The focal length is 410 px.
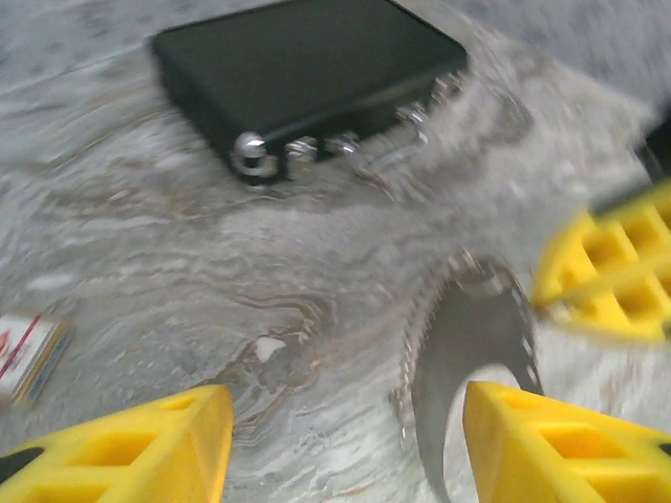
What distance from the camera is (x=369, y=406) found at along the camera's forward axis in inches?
11.35

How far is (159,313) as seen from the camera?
0.31 meters

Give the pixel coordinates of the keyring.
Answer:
[472, 335]

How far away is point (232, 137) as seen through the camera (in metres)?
0.35

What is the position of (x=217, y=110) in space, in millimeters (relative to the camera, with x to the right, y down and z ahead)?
(-107, -123, 355)

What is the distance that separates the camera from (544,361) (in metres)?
0.32

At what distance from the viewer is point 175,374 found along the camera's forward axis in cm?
28.7

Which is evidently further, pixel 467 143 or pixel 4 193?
pixel 467 143

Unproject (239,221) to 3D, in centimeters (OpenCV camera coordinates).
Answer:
(-9.1, -2.7, 36.9)

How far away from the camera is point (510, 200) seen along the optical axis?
1.376 ft

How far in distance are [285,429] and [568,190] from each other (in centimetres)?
37.3

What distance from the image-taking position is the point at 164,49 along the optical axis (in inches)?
15.63

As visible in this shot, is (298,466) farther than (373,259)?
No

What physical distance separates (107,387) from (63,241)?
0.14m

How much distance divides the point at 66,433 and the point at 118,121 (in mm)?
439

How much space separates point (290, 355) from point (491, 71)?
47.6 centimetres

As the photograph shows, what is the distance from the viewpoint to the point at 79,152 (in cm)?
39.9
